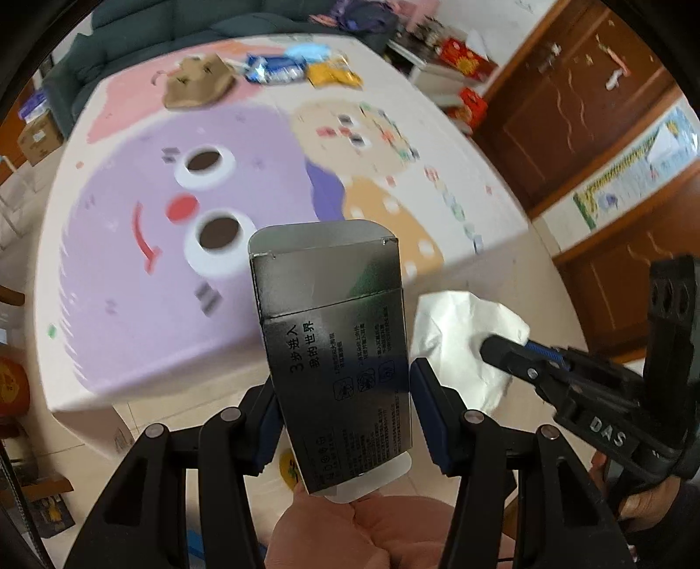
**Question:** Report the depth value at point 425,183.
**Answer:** Point 425,183 sits 29.6 cm from the camera.

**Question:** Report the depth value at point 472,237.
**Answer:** Point 472,237 sits 28.6 cm from the camera.

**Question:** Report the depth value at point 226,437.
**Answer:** Point 226,437 sits 6.2 cm from the camera.

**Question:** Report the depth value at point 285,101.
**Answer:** Point 285,101 sits 29.0 cm from the camera.

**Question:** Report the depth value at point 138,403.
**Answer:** Point 138,403 sits 61.9 cm from the camera.

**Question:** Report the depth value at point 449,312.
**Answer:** Point 449,312 sits 16.3 cm from the camera.

